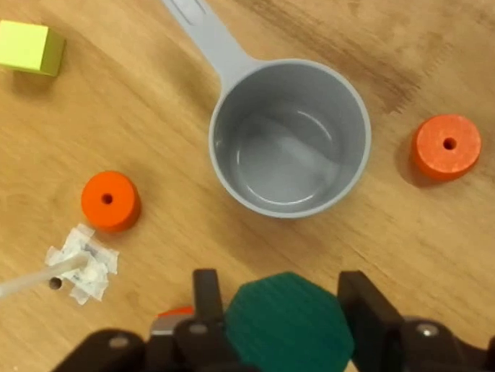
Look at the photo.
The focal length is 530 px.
- breadth of the orange disc @ (447,137): 38 millimeters
- 3D dist the orange disc @ (447,137) to the green block @ (290,338): 218 millimeters
- far object the orange disc @ (447,137) vs the green block @ (290,338): The orange disc
